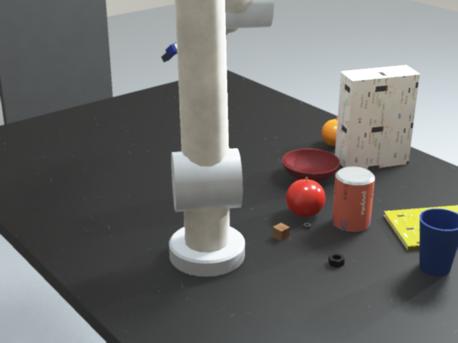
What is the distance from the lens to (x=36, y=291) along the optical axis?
2794 mm

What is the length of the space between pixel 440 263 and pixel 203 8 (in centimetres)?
59.4

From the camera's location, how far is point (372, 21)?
6.192m

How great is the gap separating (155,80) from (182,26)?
372.6 cm

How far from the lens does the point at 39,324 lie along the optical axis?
262.0 centimetres

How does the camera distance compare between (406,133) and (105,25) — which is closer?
(406,133)

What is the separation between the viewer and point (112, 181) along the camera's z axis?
162.9cm

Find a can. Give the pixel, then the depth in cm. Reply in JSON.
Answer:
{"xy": [353, 199], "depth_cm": 140.3}

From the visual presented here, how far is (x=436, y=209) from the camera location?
4.331 ft

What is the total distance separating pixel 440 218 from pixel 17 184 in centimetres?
88.5

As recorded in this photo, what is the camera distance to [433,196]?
157.1cm

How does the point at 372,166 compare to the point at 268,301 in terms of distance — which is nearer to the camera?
the point at 268,301

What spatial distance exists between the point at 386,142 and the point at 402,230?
299 mm

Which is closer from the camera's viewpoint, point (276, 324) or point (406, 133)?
point (276, 324)

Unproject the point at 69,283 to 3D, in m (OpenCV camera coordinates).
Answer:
(-0.275, 0.194, 1.289)

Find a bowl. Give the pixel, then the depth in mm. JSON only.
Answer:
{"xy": [310, 164], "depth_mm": 1688}

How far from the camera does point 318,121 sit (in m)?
1.937

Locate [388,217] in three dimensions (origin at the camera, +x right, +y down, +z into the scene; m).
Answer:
(0.316, 0.092, 1.480)

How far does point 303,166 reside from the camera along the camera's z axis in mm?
1684
